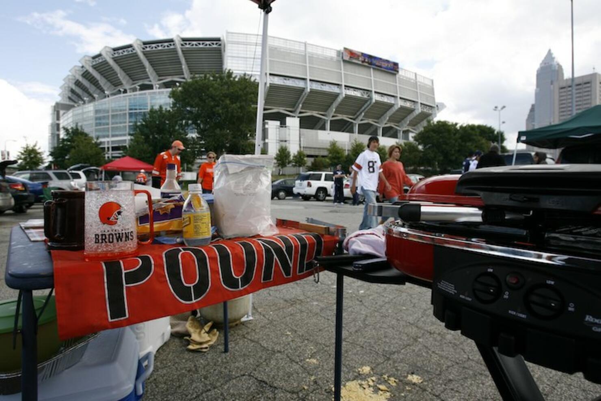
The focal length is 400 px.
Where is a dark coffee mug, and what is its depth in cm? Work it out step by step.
Location: (65, 220)
Opposite edges: (63, 249), (66, 190)
Size in pixels = sqrt((66 - 63)^2 + (249 - 190)^2) = 59 px
Actual size ≈ 13.6 cm
Distance = focal length * actual size / size in pixels = 400 * 13.6 / 59 = 92.2 cm
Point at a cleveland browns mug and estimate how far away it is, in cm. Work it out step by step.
Location: (112, 220)
Opposite edges: (111, 258), (114, 181)
Size in pixels = sqrt((114 - 111)^2 + (258 - 181)^2) = 77 px
Actual size ≈ 16.8 cm
Distance = focal length * actual size / size in pixels = 400 * 16.8 / 77 = 87.3 cm
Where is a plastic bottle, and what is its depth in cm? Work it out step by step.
Location: (196, 218)
Opposite edges: (194, 184), (197, 246)
Size in pixels = sqrt((197 - 194)^2 + (246 - 184)^2) = 62 px
Actual size ≈ 16.1 cm
Distance = focal length * actual size / size in pixels = 400 * 16.1 / 62 = 103.9 cm
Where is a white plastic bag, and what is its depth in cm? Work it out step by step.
Location: (243, 195)
Opposite edges: (242, 154), (244, 236)
Size in pixels = sqrt((244 - 242)^2 + (236 - 154)^2) = 82 px
Actual size ≈ 23.8 cm
Distance = focal length * actual size / size in pixels = 400 * 23.8 / 82 = 116.1 cm
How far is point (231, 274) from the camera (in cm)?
101.5
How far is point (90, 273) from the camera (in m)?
0.822
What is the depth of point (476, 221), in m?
0.783
